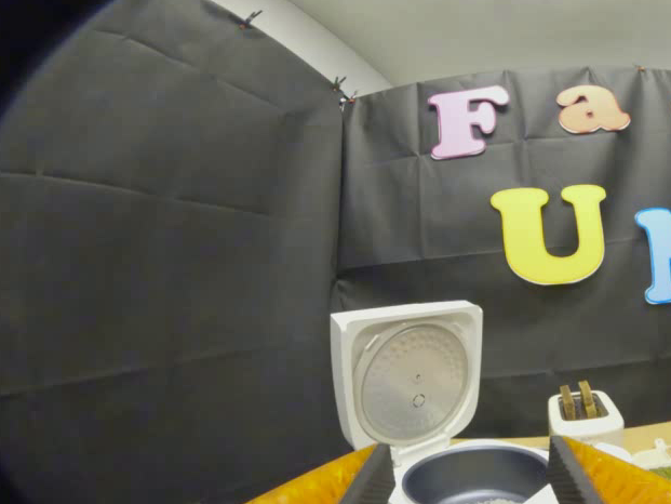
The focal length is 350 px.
Input: Which is the more faraway one, the spot at pixel (571, 496) or the spot at pixel (465, 144)?
Output: the spot at pixel (465, 144)
Input: What's the range from the camera to the spot at pixel (322, 224)? Don't use digits.
Output: forty-seven inches
Input: Tell me how far into the scene the spot at pixel (437, 288) sits, measured from the camera. Don't use digits.
Output: thirty-eight inches
Input: How far from the camera would you say the spot at pixel (540, 306) is? Don't use digits.
Output: thirty-two inches
Input: Distance of the spot at pixel (590, 302) from the lens? Don't use digits.
Output: twenty-nine inches
